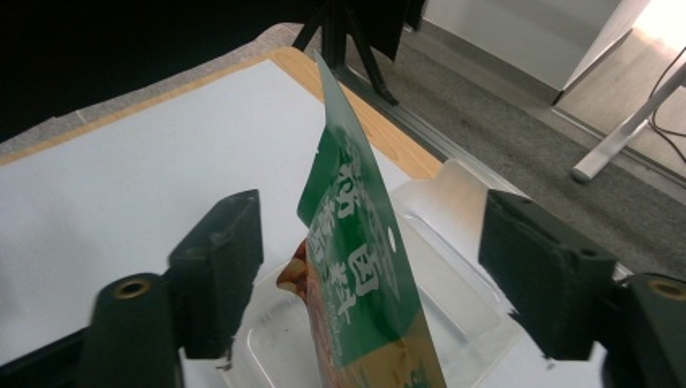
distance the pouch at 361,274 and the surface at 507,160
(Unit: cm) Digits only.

135

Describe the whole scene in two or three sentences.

A green snack package with white writing stands upright between two black gripper fingers, over a clear container on a white surface with a wooden edge. Behind it are a black object at the top left, grey carpet and a pale metal leg on the right.

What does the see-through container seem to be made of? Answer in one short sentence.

It seems to be made of clear plastic.

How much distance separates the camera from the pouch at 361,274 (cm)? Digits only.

15

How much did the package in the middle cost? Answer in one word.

Unknown

